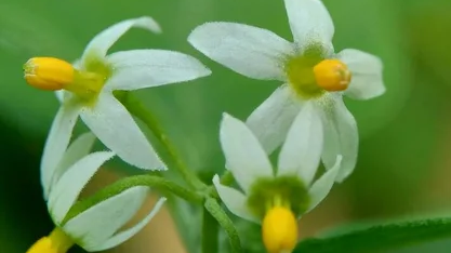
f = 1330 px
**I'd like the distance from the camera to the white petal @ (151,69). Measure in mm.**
54 mm

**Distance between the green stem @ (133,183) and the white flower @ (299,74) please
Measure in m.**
0.008 m

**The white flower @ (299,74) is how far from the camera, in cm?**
5.5 cm

